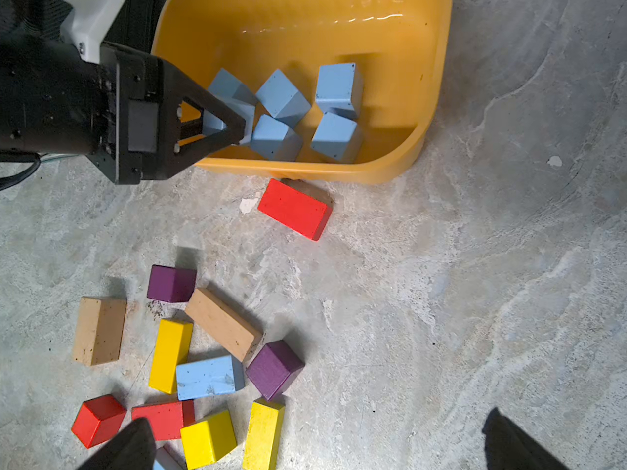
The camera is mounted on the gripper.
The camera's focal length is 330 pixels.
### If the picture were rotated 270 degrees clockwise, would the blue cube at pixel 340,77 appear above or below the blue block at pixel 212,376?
above

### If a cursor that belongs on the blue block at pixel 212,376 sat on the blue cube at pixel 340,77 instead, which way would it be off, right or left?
right

